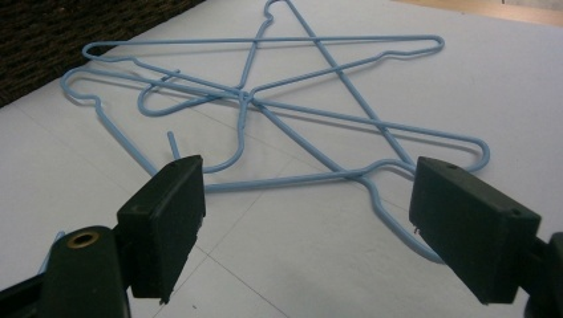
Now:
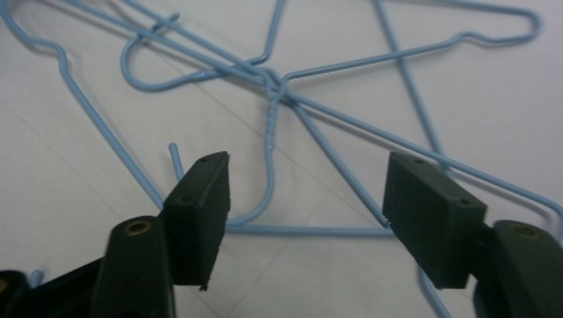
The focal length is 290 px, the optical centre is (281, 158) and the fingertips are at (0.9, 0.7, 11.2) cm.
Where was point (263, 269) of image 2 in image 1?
[241, 215]
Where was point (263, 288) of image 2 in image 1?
[241, 228]
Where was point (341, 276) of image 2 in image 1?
[306, 211]
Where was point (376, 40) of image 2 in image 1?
[321, 64]
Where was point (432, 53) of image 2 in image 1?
[364, 67]
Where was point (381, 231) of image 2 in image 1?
[336, 176]
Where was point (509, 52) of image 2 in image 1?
[423, 60]
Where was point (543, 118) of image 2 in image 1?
[458, 93]
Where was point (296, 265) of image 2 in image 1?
[268, 208]
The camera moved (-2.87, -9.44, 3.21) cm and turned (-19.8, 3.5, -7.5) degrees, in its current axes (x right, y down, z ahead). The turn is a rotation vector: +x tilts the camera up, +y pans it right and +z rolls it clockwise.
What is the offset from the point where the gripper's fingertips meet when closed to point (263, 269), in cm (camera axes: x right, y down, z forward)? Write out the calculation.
Same point in image 1: (241, 215)
Lens distortion: small
With the camera's turn undone = (241, 215) rotated by (19.8, -3.5, 7.5) degrees = (222, 107)
Disparity in y = 107 - 269 = -162 px
Pixels from centre = 107 - 158 = -51 px
Depth = (focal length · move down - pixels from centre · move ahead) / disparity = (290 · (-9.44) - (-51) · 3.21) / (-162) = (-2737.6 - (-163.71)) / (-162) = -2573.89 / (-162) = 15.9 cm
Right of the camera = (x - centre x) · depth / focal length = (263 - 281) · 15.9 / 290 = -1.0 cm
Down from the camera = (y - centre y) · depth / focal length = (269 - 158) · 15.9 / 290 = 6.1 cm
From the fingertips = (right, down, depth) - fingertips = (-1.0, 6.1, 15.9) - (0.9, 0.7, 11.2) = (-1.9, 5.4, 4.7) cm
Is that point where the fingertips would close? no
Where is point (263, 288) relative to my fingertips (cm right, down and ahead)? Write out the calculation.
Same point in image 1: (241, 228)
Lens distortion: small
With the camera's turn undone = (241, 228) rotated by (19.8, -3.5, 7.5) degrees = (221, 120)
Disparity in y = 120 - 288 = -168 px
Pixels from centre = 120 - 158 = -38 px
Depth = (focal length · move down - pixels from centre · move ahead) / disparity = (290 · (-9.44) - (-38) · 3.21) / (-168) = (-2737.6 - (-121.98)) / (-168) = -2615.62 / (-168) = 15.6 cm
Right of the camera = (x - centre x) · depth / focal length = (263 - 281) · 15.6 / 290 = -1.0 cm
Down from the camera = (y - centre y) · depth / focal length = (288 - 158) · 15.6 / 290 = 7.0 cm
From the fingertips = (right, down, depth) - fingertips = (-1.0, 7.0, 15.6) - (0.9, 0.7, 11.2) = (-1.9, 6.3, 4.4) cm
Is that point where the fingertips would close? no
